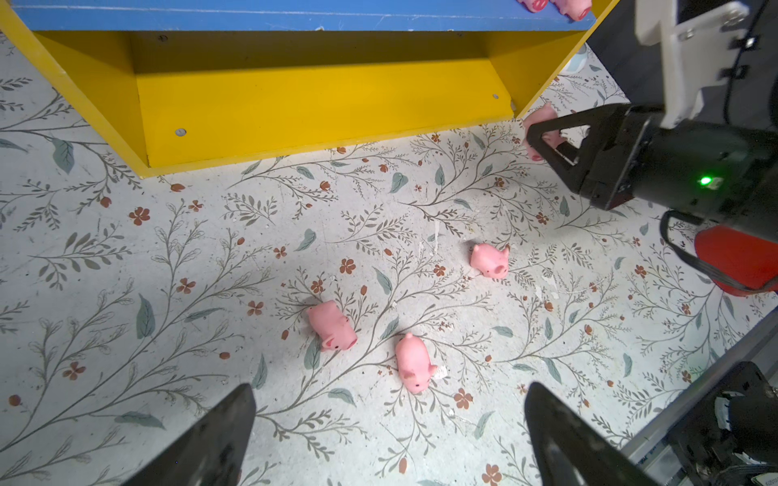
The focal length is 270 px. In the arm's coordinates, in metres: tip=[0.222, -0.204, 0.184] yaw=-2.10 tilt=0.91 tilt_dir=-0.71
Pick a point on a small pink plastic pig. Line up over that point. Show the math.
Small pink plastic pig: pixel (330, 325)
Where the gripper would land: (343, 386)
Offset right in the picture: about -0.016 m
Offset up in the picture: about 0.045 m
Picture right, in the arm's axes = (cos(yaw), sin(yaw)) = (cos(-2.10), sin(-2.10)) = (-0.505, -0.863)
Picture up, in the arm's axes = (-sin(yaw), cos(yaw)) = (0.863, -0.505)
Move = offset right * picture right + offset up * picture up = -0.016 * (-0.505, -0.863) + 0.045 * (0.863, -0.505) = (0.047, -0.009) m
New position = tip + move = (0.222, -0.204) + (0.047, -0.009) = (0.269, -0.213) m
Length of the move = sqrt(0.047^2 + (-0.009)^2) = 0.048 m
Lined up before the move (within 0.02 m)? 0.048 >= 0.02, so no
